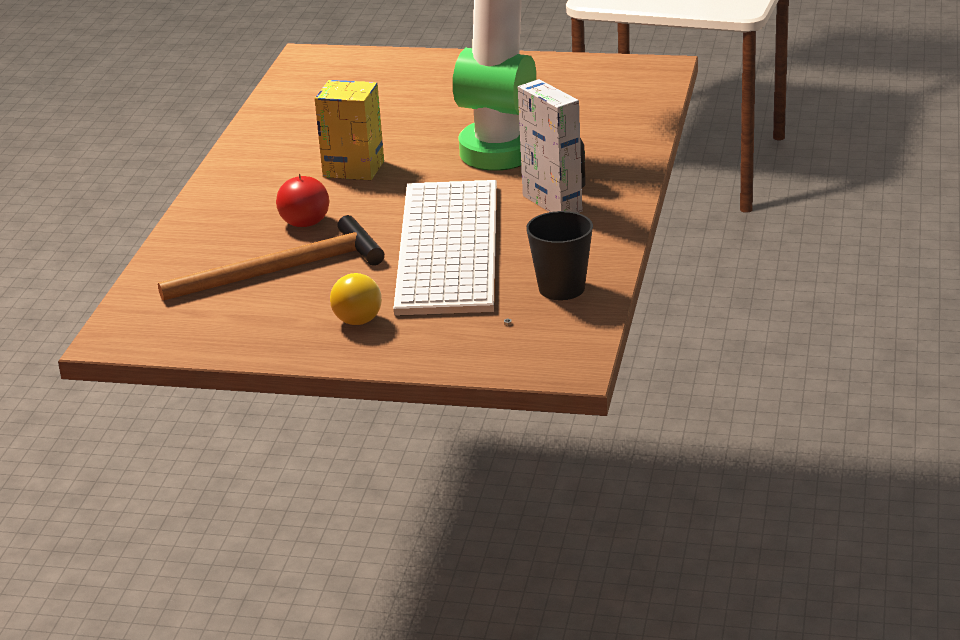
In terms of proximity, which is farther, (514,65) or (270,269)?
(514,65)

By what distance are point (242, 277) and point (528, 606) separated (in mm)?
885

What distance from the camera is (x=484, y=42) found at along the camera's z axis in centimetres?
282.6

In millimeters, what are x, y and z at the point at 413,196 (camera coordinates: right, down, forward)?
(-95, -177, 2793)

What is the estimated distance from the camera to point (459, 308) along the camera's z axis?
2.530 m

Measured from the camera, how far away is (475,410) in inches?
146.85

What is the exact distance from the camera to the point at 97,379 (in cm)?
249.2

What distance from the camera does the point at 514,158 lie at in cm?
288.0

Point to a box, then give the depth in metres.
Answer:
[550,147], 2.706 metres

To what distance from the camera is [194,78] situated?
517.5cm

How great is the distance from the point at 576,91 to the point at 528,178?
0.381 m

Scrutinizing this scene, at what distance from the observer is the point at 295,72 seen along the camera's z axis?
3.243m

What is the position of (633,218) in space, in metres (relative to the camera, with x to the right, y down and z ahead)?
(0.215, -0.142, 2.736)

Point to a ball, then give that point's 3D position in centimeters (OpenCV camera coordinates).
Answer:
[355,299], at (-15.8, -2.6, 248.2)

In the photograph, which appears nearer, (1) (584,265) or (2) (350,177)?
(1) (584,265)

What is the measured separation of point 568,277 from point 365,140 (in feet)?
1.554

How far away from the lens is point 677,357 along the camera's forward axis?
3855 millimetres

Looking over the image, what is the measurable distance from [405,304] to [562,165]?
1.091 feet

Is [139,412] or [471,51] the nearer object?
[471,51]
